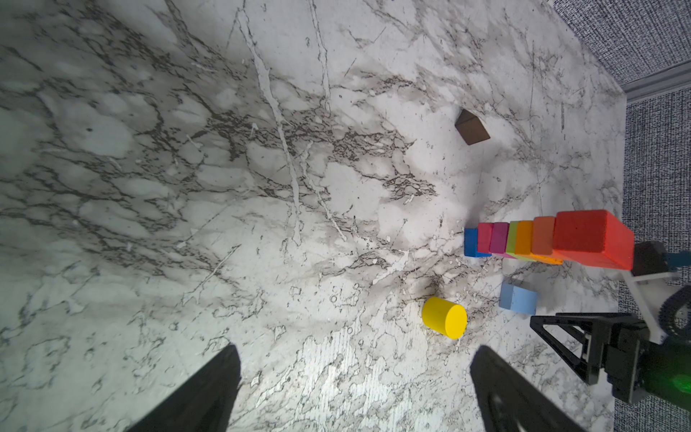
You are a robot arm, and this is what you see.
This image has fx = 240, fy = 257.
[request] With pixel x growing to the right, is the yellow cylinder near (445, 317)'s x-coordinate larger or smaller than the gripper's in the camera image?
A) larger
B) smaller
[reply] A
[request] Which side of the image centre is crowded by the dark brown block near (469, 125), right or left?
A) left
B) right
[reply] B
[request] Turning the image 90 degrees clockwise, in which half would the red block near (483, 227) land, top or bottom?
A) top
B) bottom
[reply] B
